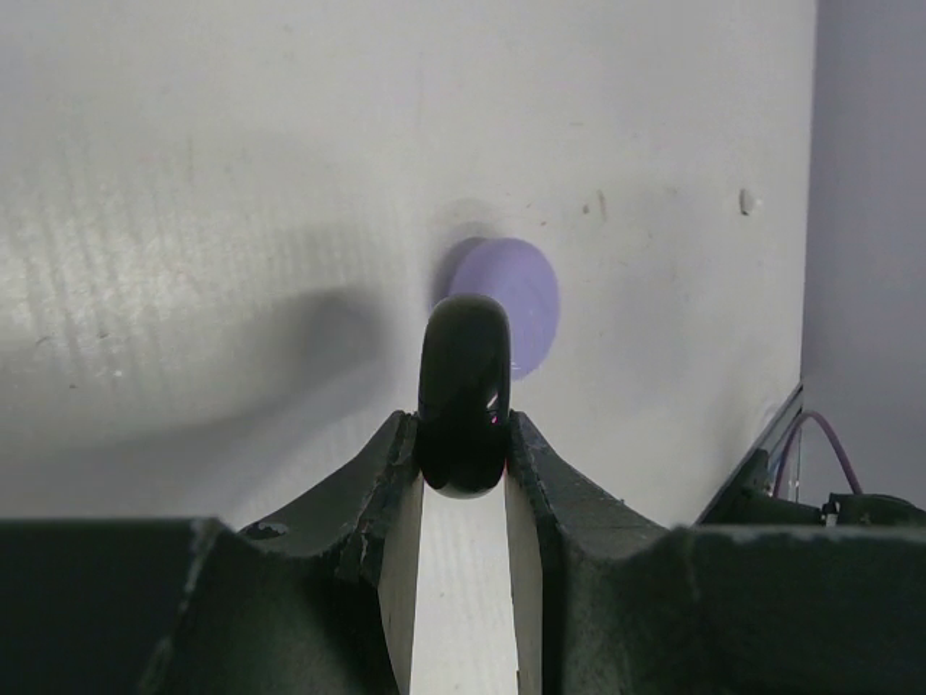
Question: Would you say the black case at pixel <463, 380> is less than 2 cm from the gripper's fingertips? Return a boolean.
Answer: False

